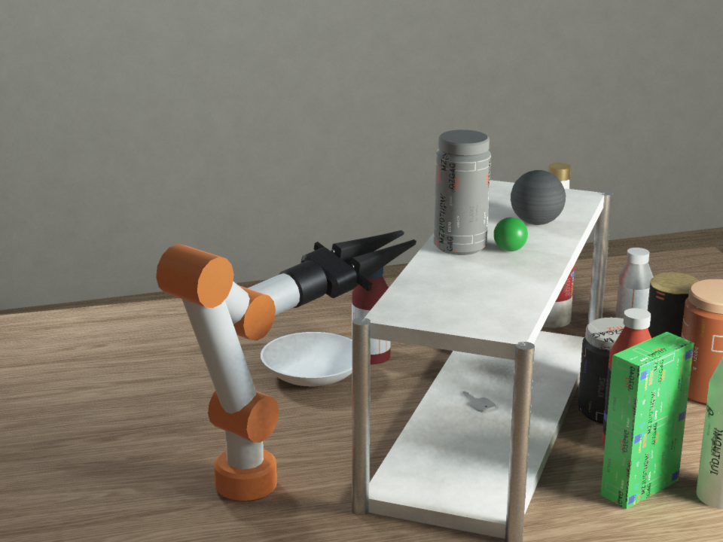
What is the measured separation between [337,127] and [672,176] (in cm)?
121.3

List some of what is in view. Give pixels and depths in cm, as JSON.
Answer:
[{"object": "jar", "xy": [462, 192], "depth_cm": 150.6}, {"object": "box", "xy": [646, 418], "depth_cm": 143.7}]

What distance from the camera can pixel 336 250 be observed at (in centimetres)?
158.3

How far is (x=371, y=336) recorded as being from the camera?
137.6 centimetres

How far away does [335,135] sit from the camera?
4123mm

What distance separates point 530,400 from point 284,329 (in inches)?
24.29

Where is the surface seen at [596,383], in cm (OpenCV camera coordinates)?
(28.4, 13.6, 162.2)

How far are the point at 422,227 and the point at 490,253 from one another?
2.788 meters

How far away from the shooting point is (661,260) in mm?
2136

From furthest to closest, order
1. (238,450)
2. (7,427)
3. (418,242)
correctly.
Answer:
1. (418,242)
2. (7,427)
3. (238,450)

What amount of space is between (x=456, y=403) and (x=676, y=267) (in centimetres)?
61.7

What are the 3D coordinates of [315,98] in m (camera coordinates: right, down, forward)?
(-0.138, -0.522, 4.059)

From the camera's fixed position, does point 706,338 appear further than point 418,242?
No

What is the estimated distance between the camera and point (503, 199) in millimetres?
1720

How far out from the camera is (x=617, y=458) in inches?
57.39

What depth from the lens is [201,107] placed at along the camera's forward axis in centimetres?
396.1

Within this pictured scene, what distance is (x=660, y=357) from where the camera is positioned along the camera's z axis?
1.419 m

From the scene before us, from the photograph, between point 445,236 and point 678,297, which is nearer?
point 445,236
